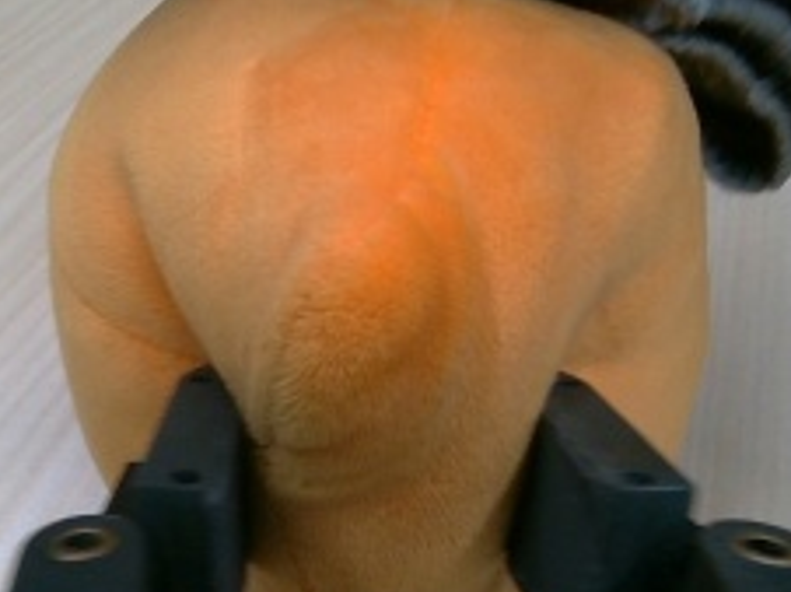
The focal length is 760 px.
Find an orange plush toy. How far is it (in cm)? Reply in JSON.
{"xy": [376, 201], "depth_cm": 7.3}
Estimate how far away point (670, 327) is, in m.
0.102
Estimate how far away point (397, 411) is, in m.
0.079
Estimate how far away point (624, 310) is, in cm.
9.6
